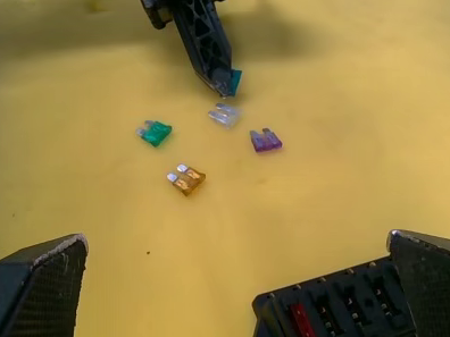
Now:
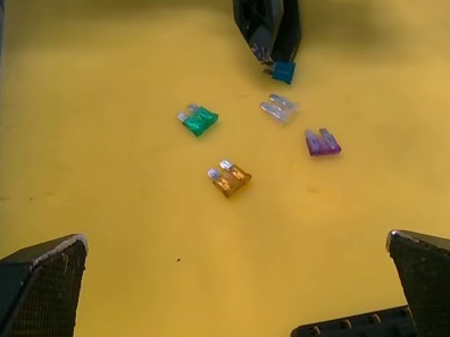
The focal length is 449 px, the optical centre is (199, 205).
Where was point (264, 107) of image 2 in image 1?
[211, 115]
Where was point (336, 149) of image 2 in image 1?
[278, 144]
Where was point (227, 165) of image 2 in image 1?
[184, 168]
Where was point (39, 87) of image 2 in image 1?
[11, 121]
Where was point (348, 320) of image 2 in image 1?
[299, 285]
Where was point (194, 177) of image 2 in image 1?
[155, 182]
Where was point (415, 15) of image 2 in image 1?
[339, 23]
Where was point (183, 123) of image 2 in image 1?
[141, 136]
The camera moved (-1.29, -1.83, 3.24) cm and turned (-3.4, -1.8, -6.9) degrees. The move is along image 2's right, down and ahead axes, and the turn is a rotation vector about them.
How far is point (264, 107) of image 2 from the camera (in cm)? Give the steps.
Match in image 1: (211, 115)
Lens distortion: small
With the camera's turn undone = (211, 115) rotated by (3.4, 1.8, 6.9) degrees = (238, 90)
Parallax in x = 238 - 264 = -26 px
Pixels from centre = 238 - 199 = 39 px
Depth = (focal length * move right - pixels from centre * move ahead) / parallax = (449 * (-1.29) - 39 * 3.24) / (-26) = (-579.21 - 126.36) / (-26) = -705.57 / (-26) = 27.1 cm
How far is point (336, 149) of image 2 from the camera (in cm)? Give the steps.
Match in image 1: (278, 144)
Lens distortion: small
With the camera's turn undone = (278, 144) rotated by (3.4, 1.8, 6.9) degrees = (302, 127)
Parallax in x = 302 - 336 = -34 px
Pixels from centre = 302 - 199 = 103 px
Depth = (focal length * move right - pixels from centre * move ahead) / parallax = (449 * (-1.29) - 103 * 3.24) / (-34) = (-579.21 - 333.72) / (-34) = -912.93 / (-34) = 26.9 cm
